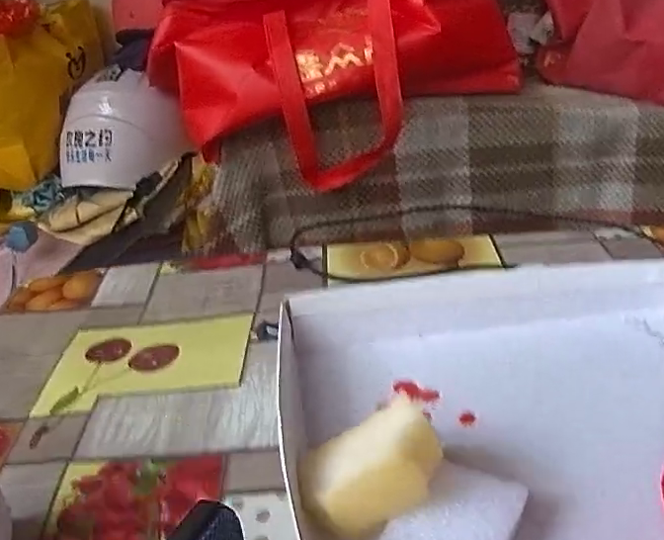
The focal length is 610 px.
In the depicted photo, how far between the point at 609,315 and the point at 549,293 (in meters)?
0.052

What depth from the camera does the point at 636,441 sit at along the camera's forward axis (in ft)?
0.936

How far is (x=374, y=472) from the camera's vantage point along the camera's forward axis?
9.25 inches

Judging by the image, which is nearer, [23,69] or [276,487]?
[276,487]

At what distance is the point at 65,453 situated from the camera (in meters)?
0.339

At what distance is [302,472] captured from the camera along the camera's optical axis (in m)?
0.265

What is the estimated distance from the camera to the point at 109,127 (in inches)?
29.21

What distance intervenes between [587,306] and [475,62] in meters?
0.364

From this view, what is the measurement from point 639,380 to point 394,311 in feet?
0.532

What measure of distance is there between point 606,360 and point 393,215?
37.2 cm

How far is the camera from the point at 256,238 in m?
0.711

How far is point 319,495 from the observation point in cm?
24.0

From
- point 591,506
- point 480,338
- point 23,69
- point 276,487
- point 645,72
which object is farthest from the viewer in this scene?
point 23,69

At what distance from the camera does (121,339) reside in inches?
18.27

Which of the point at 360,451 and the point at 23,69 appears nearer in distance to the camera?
the point at 360,451

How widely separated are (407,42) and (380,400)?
0.400 metres

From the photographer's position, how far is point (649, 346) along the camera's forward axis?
364 millimetres

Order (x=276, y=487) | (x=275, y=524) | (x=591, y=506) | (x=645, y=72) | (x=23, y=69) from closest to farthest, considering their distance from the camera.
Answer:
(x=591, y=506), (x=275, y=524), (x=276, y=487), (x=645, y=72), (x=23, y=69)

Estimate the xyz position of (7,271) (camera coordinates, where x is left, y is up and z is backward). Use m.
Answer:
(0.421, 0.011, -0.704)

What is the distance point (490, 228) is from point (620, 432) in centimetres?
41.4

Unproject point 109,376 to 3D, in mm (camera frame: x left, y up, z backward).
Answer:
(164, -70, -415)

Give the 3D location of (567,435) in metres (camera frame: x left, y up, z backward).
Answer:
(-0.123, -0.088, -0.297)

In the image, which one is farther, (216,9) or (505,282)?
(216,9)
